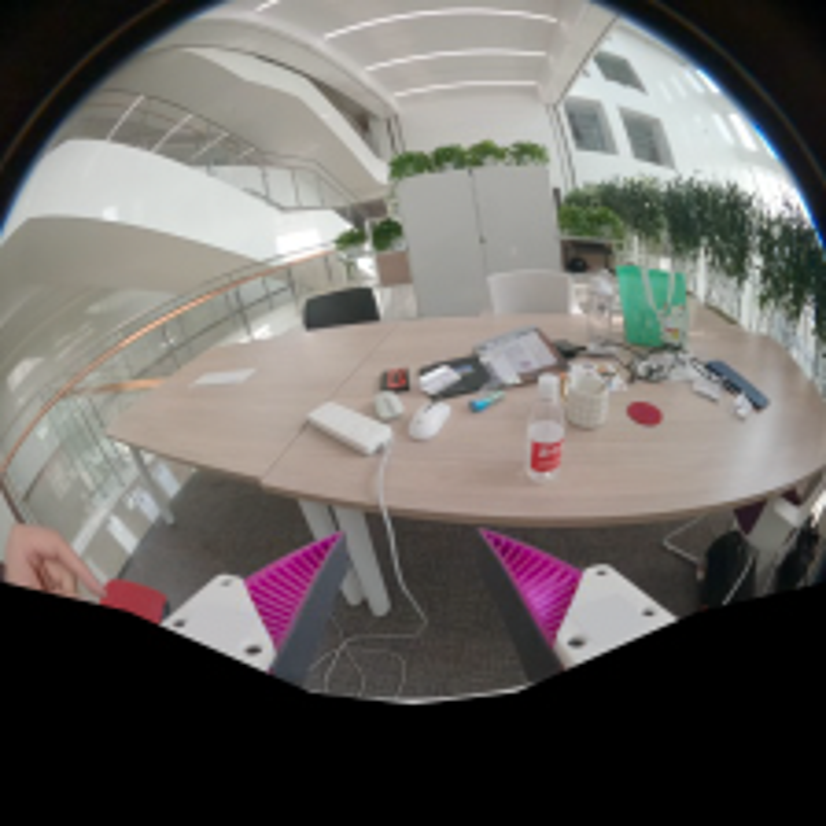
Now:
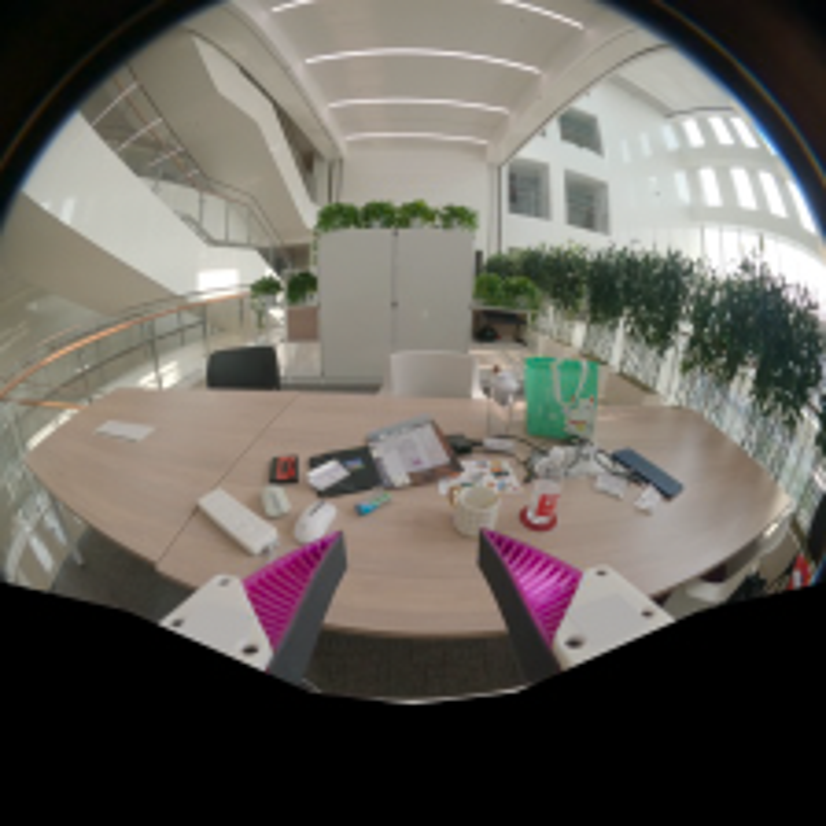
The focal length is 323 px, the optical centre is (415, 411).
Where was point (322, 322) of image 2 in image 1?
[413, 265]
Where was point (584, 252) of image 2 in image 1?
[655, 183]
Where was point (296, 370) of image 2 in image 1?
[393, 313]
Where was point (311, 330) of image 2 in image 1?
[403, 273]
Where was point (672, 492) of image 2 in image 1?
[761, 404]
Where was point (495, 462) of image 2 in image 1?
[600, 365]
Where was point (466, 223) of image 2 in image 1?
[538, 158]
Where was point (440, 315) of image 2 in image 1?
[529, 247]
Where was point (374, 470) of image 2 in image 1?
[484, 373]
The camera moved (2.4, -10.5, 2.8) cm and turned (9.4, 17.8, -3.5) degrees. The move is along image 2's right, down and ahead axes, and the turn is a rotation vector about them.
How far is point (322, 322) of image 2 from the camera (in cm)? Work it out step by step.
Same point in image 1: (413, 265)
Lens distortion: too large to triangulate
Depth by eye ≈ 309.3 cm
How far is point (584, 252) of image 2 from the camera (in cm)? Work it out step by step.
Same point in image 1: (655, 183)
Lens distortion: too large to triangulate
Depth by eye ≈ 333.0 cm
